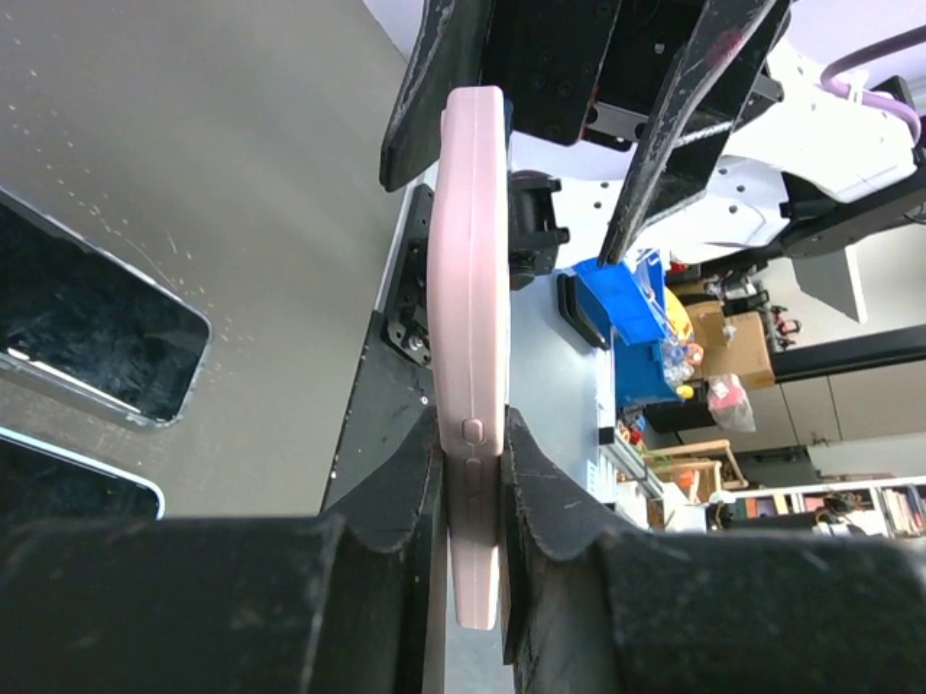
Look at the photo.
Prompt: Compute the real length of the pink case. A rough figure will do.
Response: 12 centimeters.

